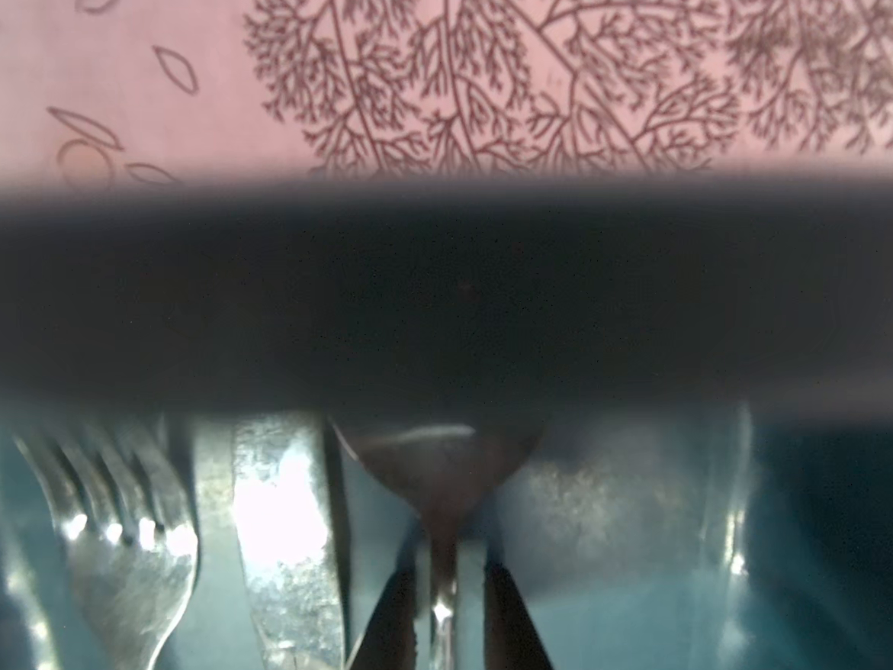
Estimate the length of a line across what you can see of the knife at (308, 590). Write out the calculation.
Actual span ≈ 1.7 cm
Edge pixels: (250, 597), (341, 587)
Span in pixels = √((341 - 250)² + (597 - 587)²) = 92 px
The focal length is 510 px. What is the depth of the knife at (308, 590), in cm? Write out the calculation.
Depth = focal length · actual span / span in pixels = 510 · 1.7 / 92 = 9.4 cm
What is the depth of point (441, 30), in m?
0.070
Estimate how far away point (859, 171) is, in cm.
7.6
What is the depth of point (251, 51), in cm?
7.1
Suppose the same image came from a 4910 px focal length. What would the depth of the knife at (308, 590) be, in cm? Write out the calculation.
Depth = focal length · actual span / span in pixels = 4910 · 1.7 / 92 = 90.7 cm
